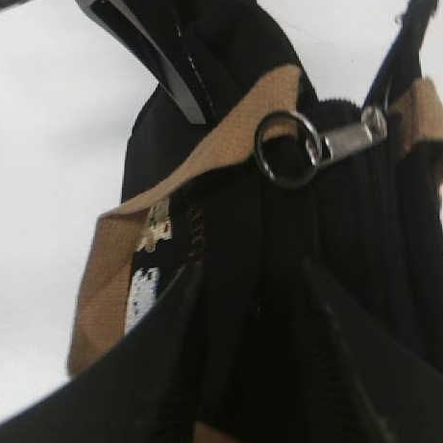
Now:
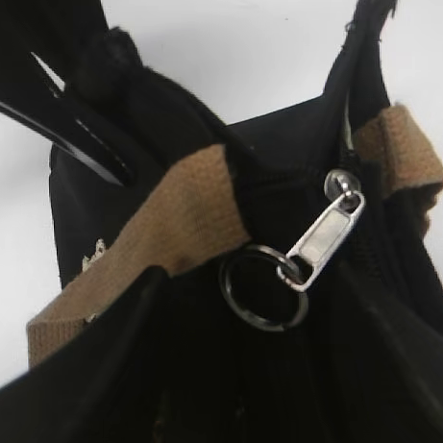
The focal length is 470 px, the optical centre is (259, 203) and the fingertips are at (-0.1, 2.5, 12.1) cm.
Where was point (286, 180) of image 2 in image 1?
[335, 105]
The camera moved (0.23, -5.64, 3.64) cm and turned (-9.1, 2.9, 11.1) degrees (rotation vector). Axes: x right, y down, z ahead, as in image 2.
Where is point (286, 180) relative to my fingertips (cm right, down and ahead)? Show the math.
Same point in image 1: (335, 105)
Lens distortion: small
Corrected for the turn = (335, 105) rotated by (9.1, -2.9, -11.1) degrees = (285, 14)
Disparity in y = 14 - 180 = -166 px
Pixels from centre = 14 - 203 = -189 px
Depth = (focal length · move down - pixels from centre · move ahead) / disparity = (470 · (-5.64) - (-189) · 3.64) / (-166) = (-2650.8 - (-687.96)) / (-166) = -1962.84 / (-166) = 11.8 cm
Right of the camera = (x - centre x) · depth / focal length = (286 - 259) · 11.8 / 470 = 0.7 cm
Down from the camera = (y - centre y) · depth / focal length = (180 - 203) · 11.8 / 470 = -0.6 cm
From the fingertips = (right, down, depth) - fingertips = (0.7, -0.6, 11.8) - (-0.1, 2.5, 12.1) = (0.8, -3.1, -0.3) cm
Between the fingers? no
